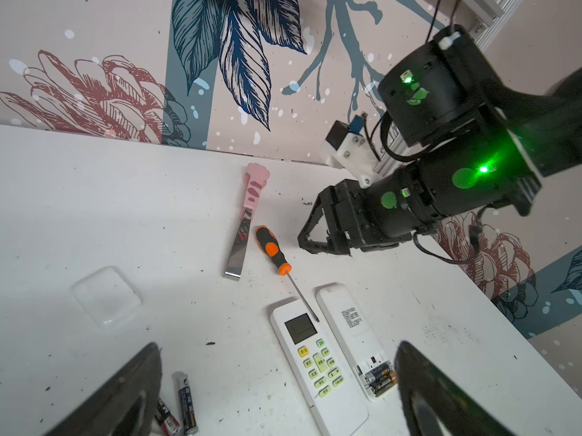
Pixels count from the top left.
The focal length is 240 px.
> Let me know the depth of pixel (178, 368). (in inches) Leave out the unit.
8.8
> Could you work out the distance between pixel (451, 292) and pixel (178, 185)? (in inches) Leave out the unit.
21.3
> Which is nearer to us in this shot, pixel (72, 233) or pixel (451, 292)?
pixel (72, 233)
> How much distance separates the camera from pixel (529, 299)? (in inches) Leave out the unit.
21.9
